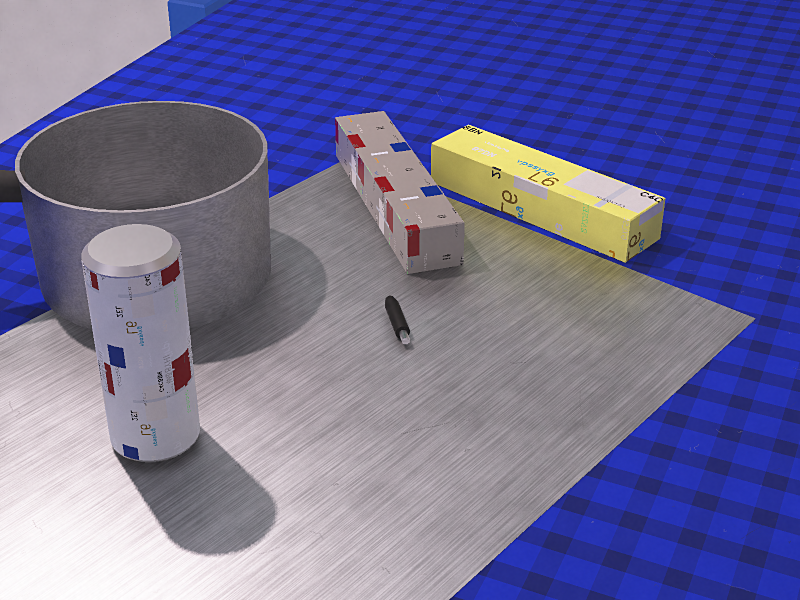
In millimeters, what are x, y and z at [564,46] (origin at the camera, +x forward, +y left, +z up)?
(1275, -167, 257)

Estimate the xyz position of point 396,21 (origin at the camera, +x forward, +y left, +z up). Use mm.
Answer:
(1333, 4, 295)

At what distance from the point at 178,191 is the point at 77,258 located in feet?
0.540

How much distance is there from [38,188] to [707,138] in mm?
567

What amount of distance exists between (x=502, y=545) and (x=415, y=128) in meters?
0.522

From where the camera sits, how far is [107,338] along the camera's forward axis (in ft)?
2.244

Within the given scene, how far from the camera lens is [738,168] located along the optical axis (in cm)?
104.9

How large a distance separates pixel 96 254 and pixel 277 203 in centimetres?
33.7

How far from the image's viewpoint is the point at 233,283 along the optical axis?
33.58 inches

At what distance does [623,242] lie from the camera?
0.914 metres

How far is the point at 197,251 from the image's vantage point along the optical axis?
81.9cm

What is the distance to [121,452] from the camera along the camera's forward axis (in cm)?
73.0

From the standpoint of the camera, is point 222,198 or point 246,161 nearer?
point 222,198

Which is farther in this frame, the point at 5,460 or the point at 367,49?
the point at 367,49

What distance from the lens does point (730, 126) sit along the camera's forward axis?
111.7 centimetres

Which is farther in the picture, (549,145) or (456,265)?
(549,145)

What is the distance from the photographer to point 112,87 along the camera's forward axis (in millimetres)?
1186
